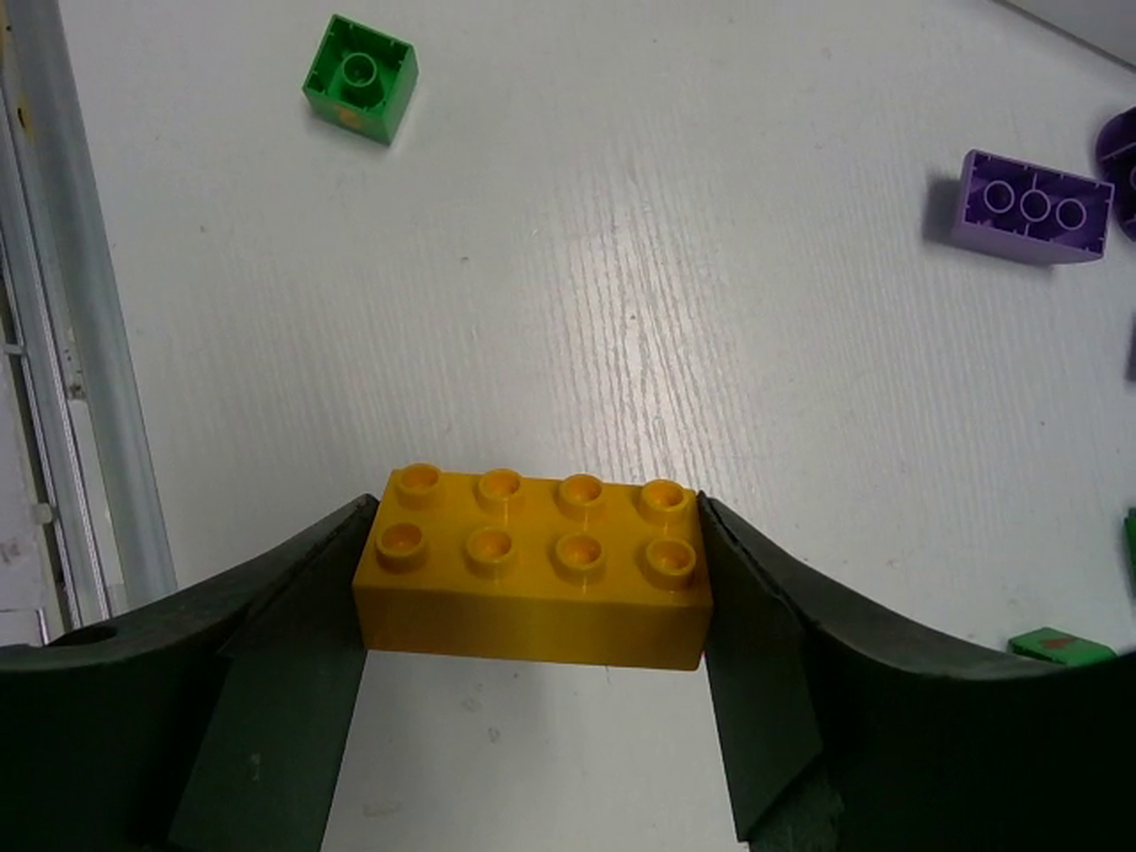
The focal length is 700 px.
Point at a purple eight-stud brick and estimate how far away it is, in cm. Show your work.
Location: (1032, 213)
Opposite edges: (1020, 259), (1043, 168)
Size in the image = √((1043 − 1020)² + (259 − 168)²) = 94 px
True size ≈ 3.6 cm
Depth = focal length × true size / size in the image = 700 × 3.6 / 94 = 26.8 cm
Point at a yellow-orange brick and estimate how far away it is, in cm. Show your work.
Location: (577, 568)
Opposite edges: (362, 555), (706, 576)
Size in the image = √((706 − 362)² + (576 − 555)²) = 345 px
True size ≈ 6.3 cm
Depth = focal length × true size / size in the image = 700 × 6.3 / 345 = 12.8 cm
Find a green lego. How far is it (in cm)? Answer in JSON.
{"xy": [361, 80], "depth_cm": 26.8}
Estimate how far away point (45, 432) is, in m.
0.272
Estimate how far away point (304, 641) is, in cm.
10.2
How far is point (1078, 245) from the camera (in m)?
0.283
